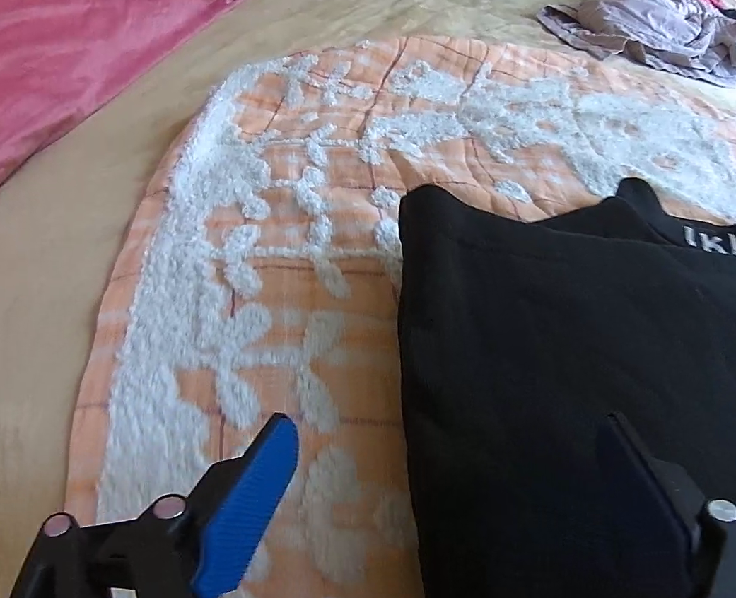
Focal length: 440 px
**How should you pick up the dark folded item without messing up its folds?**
Grip all the layers together near a folded edge and lift slowly, keeping it level.

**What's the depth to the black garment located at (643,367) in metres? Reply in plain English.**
The black garment located at (643,367) sits about 0.147 meters away.

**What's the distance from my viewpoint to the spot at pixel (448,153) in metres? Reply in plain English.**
Around 0.281 meters.

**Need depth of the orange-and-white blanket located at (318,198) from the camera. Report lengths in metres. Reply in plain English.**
I'd say 0.245 meters.

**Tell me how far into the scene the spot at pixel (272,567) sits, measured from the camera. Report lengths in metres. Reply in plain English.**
0.130 meters from the camera.

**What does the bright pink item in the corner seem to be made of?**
Smooth, slightly shiny fabric

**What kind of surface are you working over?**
A cloth-covered surface, perhaps a bed

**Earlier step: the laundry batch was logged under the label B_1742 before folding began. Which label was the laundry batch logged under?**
B_1742

